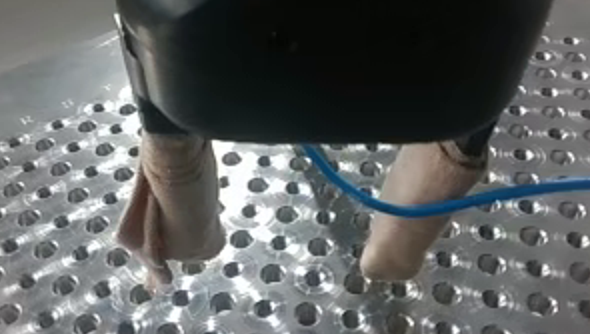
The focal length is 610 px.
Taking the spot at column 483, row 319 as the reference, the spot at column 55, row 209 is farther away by 4.5 cm.
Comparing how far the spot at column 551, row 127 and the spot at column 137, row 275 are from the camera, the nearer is the spot at column 137, row 275.
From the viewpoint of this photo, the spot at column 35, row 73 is 30.5 cm away.
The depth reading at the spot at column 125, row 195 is 23.7 cm.
